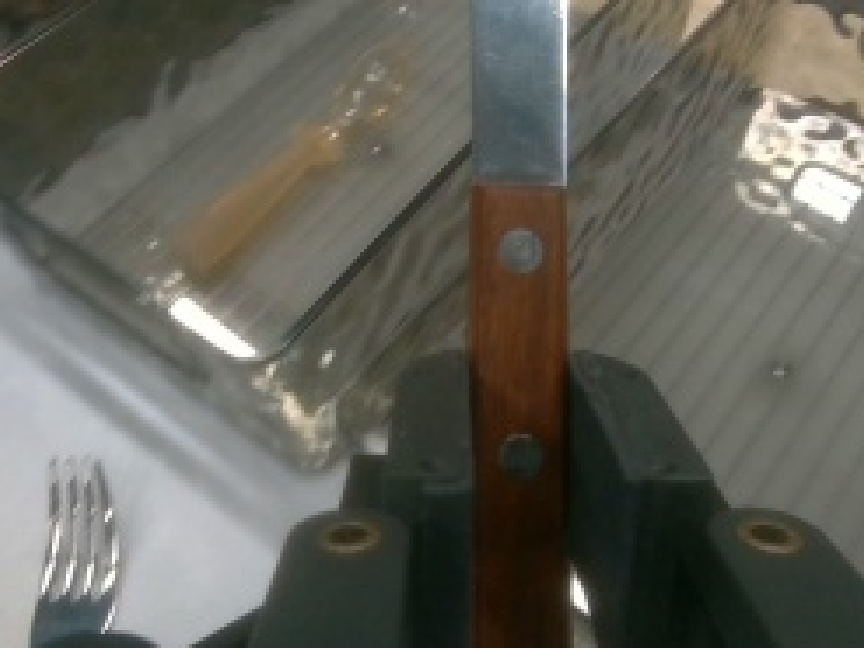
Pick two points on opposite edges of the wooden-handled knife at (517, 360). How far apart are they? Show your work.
Physical size: about 1.1 cm
Edges: (470, 360), (564, 360)
Size in the image = 564 - 470 = 94 px
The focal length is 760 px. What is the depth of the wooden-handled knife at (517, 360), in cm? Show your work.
Depth = focal length * physical size / size in the image = 760 * 1.1 / 94 = 8.9 cm
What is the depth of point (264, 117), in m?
0.332
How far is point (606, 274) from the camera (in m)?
0.281
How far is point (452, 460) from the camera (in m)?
0.072
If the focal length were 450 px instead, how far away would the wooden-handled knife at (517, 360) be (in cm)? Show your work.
Depth = focal length * physical size / size in the image = 450 * 1.1 / 94 = 5.3 cm
